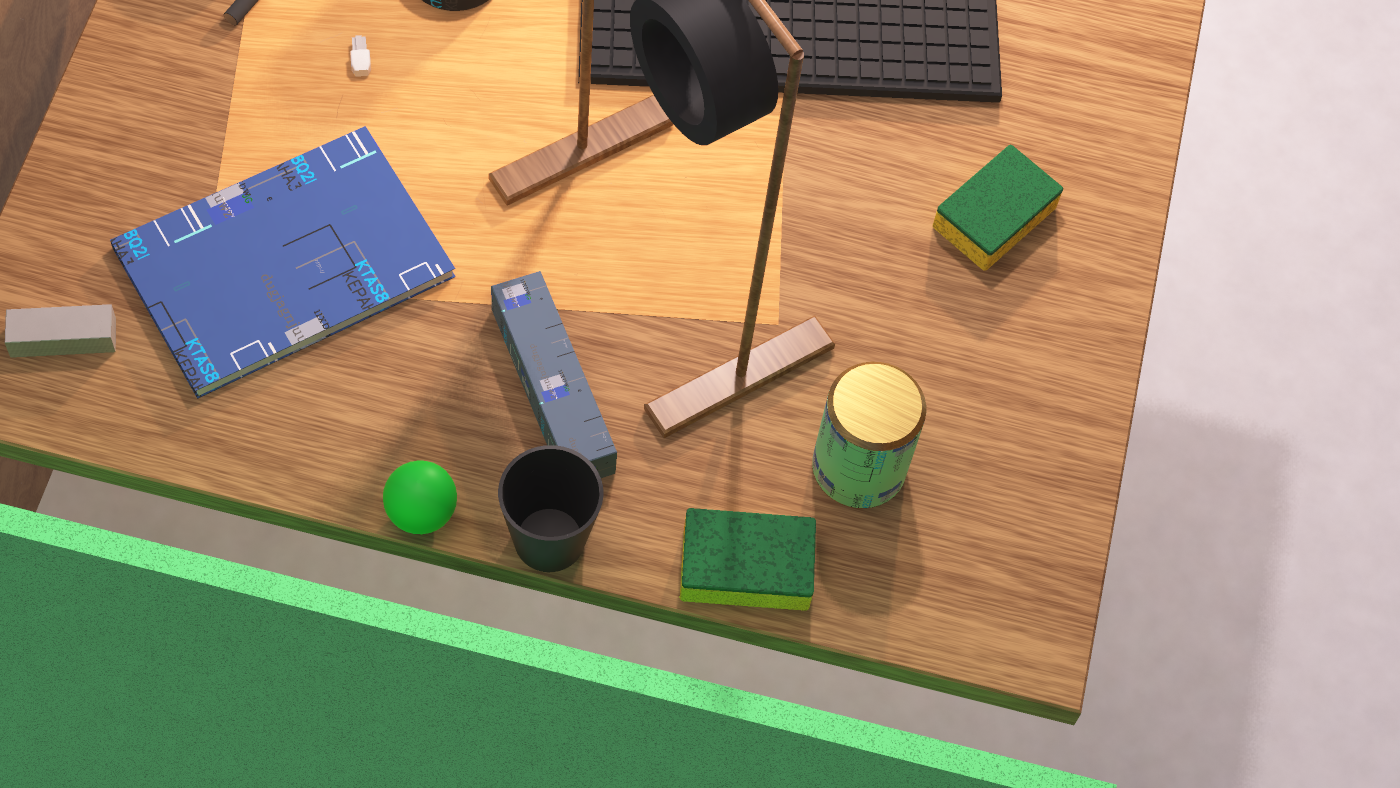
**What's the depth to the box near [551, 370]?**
1.84 metres.

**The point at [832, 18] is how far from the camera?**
2.04 metres.

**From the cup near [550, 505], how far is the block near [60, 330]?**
0.40 metres.

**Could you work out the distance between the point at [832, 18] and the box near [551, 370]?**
0.43 metres.

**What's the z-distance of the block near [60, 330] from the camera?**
1.84 metres.

